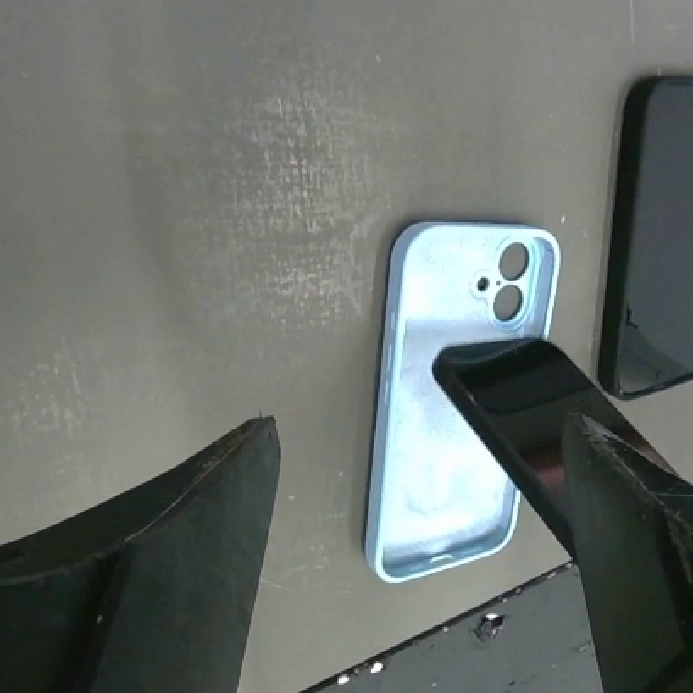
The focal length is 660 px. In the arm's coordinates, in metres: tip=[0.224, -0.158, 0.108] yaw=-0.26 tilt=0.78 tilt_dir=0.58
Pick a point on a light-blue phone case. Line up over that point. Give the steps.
Light-blue phone case: at (431, 399)
Where the gripper would land: (266, 333)
Gap right in the image ≈ 0.067 m
Gap up in the image ≈ -0.040 m
Image right, in the arm's axes = (cos(yaw), sin(yaw)) = (cos(-0.26), sin(-0.26)) = (0.966, -0.257)
Image up, in the arm's axes = (-sin(yaw), cos(yaw)) = (0.257, 0.966)
Move = gap right × image right + gap up × image up = 0.067 × (0.966, -0.257) + (-0.040) × (0.257, 0.966) = (0.054, -0.056) m
New position = tip + move = (0.224, -0.158) + (0.054, -0.056) = (0.278, -0.214) m
Length of the move = √(0.054² + (-0.056)²) = 0.078 m
Already lined up (within 0.02 m)? 0.078 ≥ 0.02, so no
